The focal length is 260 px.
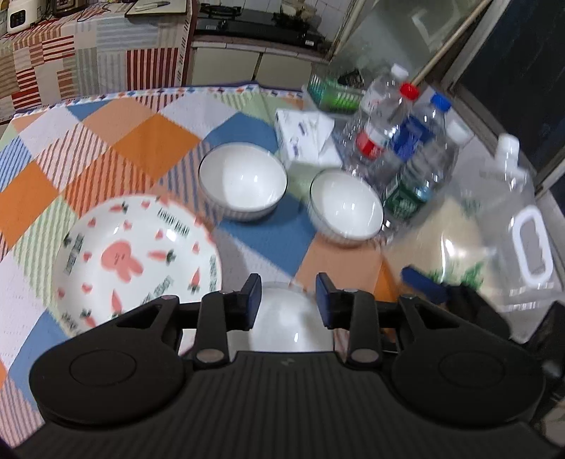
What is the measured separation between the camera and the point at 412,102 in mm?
346

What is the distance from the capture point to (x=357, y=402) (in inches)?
1.72

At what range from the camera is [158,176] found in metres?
0.366

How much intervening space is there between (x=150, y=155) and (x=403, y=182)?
1.284 ft

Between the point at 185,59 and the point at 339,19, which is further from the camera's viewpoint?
the point at 339,19

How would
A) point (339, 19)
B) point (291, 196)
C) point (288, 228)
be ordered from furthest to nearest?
point (339, 19), point (291, 196), point (288, 228)

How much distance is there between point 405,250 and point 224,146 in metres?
0.295

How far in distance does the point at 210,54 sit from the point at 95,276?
3.837 ft

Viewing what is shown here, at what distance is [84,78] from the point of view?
0.836 m

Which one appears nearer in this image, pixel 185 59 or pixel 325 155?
pixel 325 155

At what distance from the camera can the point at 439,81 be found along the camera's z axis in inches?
28.51

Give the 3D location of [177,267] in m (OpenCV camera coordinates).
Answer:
(-0.124, 0.055, 0.280)

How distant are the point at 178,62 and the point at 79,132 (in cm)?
88.0

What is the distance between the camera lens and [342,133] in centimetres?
52.6

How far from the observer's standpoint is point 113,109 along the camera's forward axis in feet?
1.344

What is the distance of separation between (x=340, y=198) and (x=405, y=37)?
736 millimetres

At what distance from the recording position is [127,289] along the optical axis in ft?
0.809

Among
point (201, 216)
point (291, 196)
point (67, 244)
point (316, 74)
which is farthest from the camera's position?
point (316, 74)

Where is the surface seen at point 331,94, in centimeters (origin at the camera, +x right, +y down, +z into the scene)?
(8.6, -24.2, 46.7)

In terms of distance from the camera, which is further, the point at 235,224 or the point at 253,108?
the point at 253,108

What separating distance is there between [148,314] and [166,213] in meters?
0.236

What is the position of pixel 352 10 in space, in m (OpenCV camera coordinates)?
(0.291, -0.914, 0.861)

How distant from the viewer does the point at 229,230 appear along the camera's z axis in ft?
1.166
